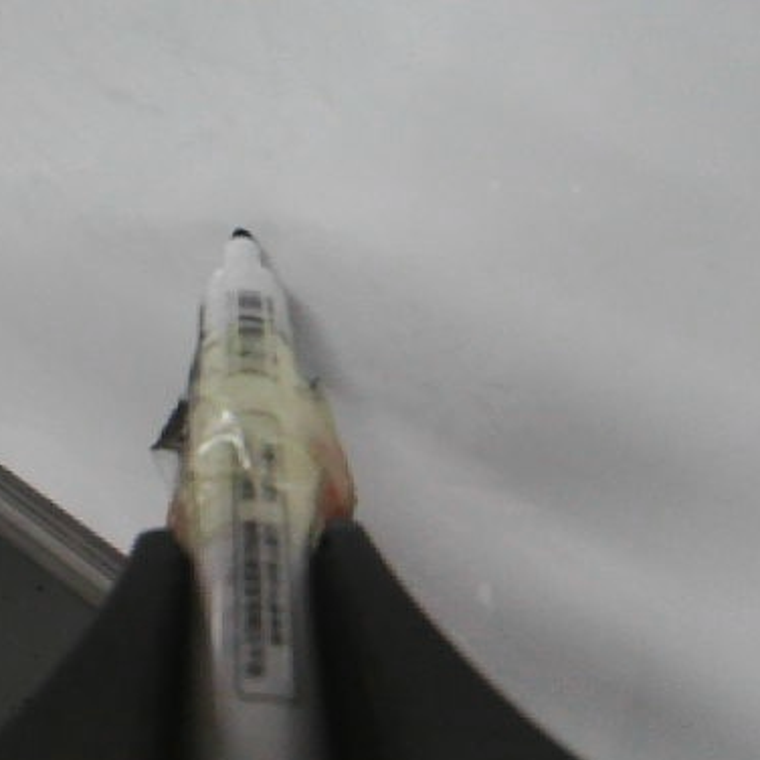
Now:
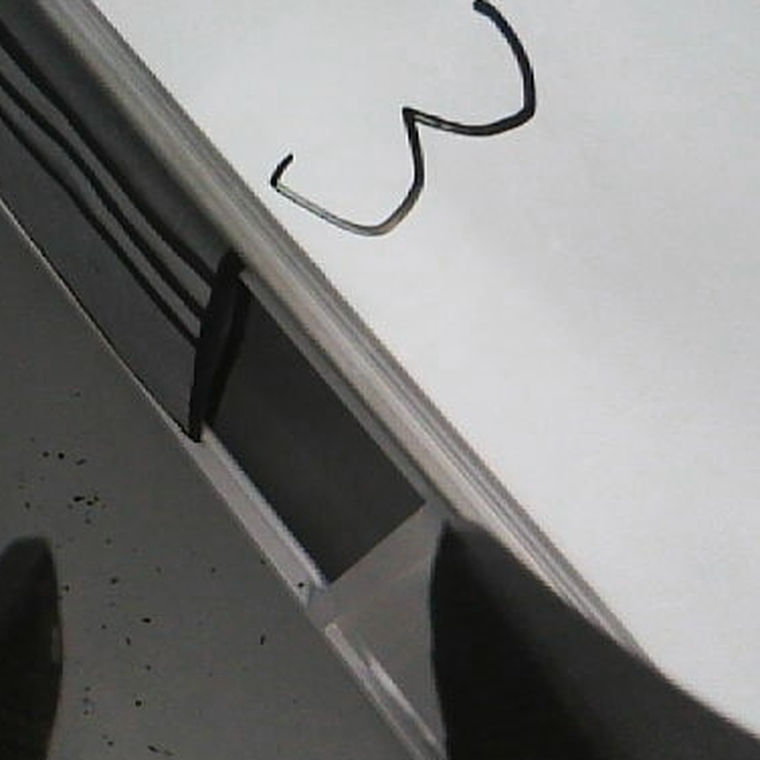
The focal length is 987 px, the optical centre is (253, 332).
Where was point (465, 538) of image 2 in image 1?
on the gripper
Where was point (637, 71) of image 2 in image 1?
[513, 272]
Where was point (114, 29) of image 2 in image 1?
out of view
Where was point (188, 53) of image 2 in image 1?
out of view
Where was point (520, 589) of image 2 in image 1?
on the gripper
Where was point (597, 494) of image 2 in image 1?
out of view
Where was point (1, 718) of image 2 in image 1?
on the gripper
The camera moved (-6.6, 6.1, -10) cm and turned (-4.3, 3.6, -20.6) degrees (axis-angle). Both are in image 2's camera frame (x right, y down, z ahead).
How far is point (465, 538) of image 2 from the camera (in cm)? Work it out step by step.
In image 1: it moves with the camera, so can't triangulate
Depth by eye ~ 10.9 cm
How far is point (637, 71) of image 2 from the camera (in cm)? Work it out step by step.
In image 1: (513, 272)
Lens distortion: small
Corrected for the turn = (513, 272) rotated by (4.3, -3.6, 20.6) degrees = (467, 284)
Shift in y = 284 - 71 = 213 px
Pixels from centre = 284 - 332 = -48 px
Depth = (focal length * move down - pixels from centre * move ahead) / shift = (987 * 6.1 - (-48) * (-10)) / 213 = (6020.7 - 480) / 213 = 5540.7 / 213 = 26.0 cm
